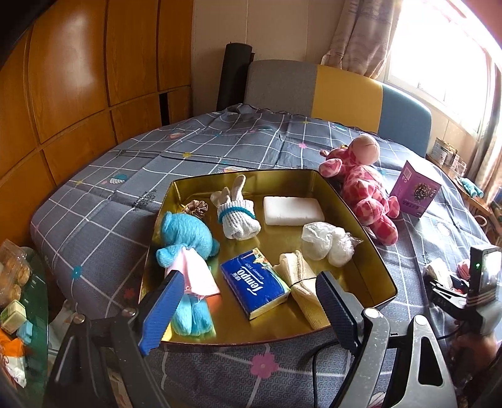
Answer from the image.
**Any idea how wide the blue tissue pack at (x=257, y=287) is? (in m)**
0.052 m

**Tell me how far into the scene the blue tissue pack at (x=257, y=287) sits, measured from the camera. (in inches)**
7.9 in

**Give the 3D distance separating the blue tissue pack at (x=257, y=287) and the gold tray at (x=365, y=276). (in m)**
0.153 m

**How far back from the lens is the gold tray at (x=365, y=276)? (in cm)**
22.3 cm

